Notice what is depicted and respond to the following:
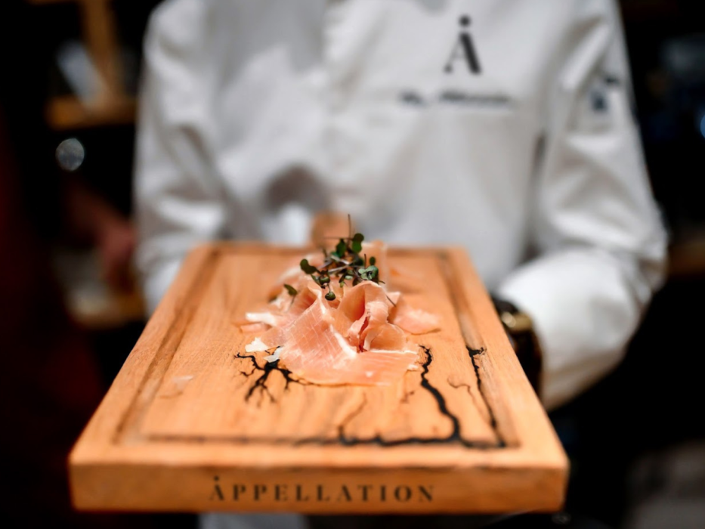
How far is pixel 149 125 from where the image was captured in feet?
3.39

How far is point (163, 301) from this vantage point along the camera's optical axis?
71cm

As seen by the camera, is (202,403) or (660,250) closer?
(202,403)

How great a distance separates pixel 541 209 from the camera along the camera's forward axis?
3.24 ft

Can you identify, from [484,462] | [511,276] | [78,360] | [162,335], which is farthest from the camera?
[78,360]

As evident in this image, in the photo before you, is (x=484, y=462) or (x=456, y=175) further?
(x=456, y=175)

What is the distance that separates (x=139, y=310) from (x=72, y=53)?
0.62 metres

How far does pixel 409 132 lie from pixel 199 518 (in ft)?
2.46

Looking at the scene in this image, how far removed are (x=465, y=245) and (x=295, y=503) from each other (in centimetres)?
60

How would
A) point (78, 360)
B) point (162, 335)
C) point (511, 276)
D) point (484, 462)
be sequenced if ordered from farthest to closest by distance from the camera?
point (78, 360) → point (511, 276) → point (162, 335) → point (484, 462)

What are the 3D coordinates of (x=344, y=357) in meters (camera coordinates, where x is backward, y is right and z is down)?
(-0.58, -0.01, 0.08)

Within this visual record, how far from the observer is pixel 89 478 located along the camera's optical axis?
1.56 feet

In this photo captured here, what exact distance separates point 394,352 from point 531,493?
0.57ft

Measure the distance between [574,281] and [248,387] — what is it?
20.2 inches

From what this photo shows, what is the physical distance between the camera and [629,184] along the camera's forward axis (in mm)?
953

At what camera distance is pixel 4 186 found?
1.11 m

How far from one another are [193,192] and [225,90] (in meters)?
0.17

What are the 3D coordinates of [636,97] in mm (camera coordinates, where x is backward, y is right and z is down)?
(-1570, 685, -402)

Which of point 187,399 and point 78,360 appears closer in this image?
point 187,399

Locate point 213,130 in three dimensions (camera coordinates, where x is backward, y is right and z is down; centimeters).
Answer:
(-102, -22, -21)

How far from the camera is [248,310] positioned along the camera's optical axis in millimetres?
704

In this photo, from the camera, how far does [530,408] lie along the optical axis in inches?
20.9

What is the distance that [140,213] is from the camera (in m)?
1.07
